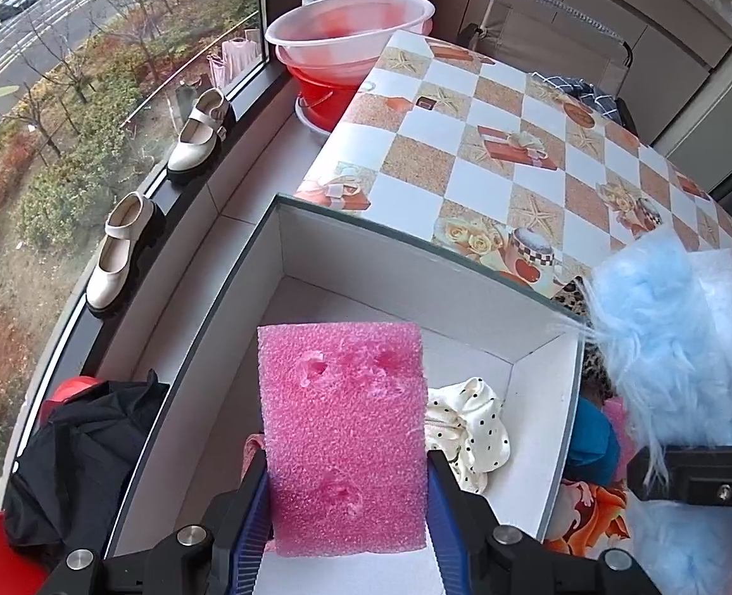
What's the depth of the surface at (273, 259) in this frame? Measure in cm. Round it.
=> 26 cm.
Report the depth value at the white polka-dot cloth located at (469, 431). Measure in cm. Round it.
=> 22 cm.
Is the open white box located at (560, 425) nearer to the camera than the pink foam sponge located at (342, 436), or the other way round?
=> The pink foam sponge.
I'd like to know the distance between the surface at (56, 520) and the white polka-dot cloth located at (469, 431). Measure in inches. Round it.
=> 19 in.
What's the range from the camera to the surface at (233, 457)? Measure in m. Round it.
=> 0.24 m.
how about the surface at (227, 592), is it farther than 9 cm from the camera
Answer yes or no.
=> No.
